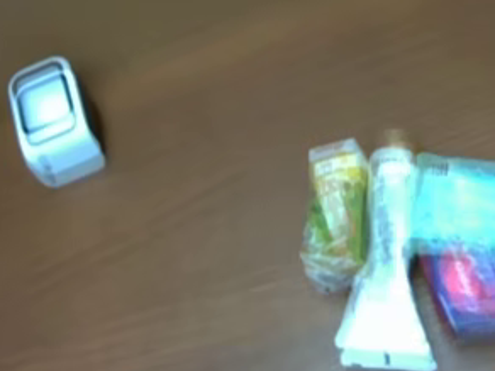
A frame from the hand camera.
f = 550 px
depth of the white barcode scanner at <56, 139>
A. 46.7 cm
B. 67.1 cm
B.
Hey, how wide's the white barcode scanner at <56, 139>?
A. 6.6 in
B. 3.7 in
B.
